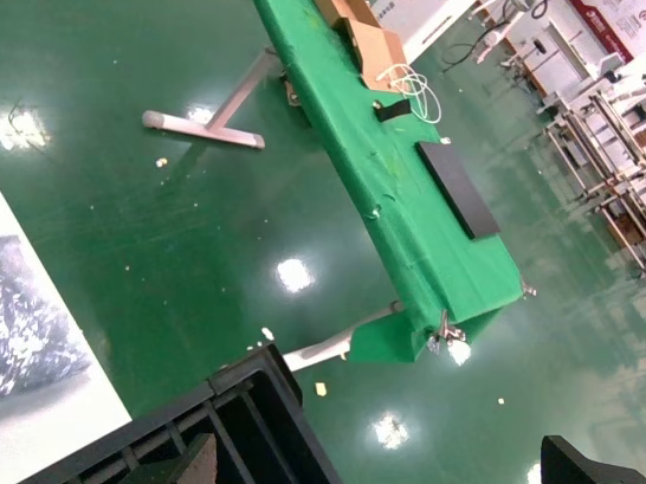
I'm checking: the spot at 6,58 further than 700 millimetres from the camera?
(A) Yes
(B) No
(A) Yes
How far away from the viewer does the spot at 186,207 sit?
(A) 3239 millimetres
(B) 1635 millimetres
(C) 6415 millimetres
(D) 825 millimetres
(B) 1635 millimetres
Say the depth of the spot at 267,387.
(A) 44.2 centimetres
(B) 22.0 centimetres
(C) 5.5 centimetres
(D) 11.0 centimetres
(A) 44.2 centimetres
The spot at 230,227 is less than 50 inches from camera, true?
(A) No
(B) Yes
(A) No
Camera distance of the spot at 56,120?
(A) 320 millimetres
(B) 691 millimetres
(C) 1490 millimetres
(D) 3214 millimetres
(C) 1490 millimetres
